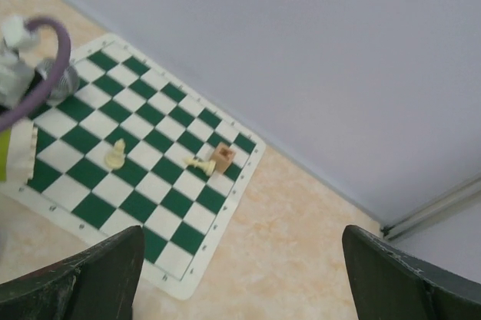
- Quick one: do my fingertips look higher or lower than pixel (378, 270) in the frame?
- higher
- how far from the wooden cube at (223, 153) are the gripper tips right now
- 37.7 cm
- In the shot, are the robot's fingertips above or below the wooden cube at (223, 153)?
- below
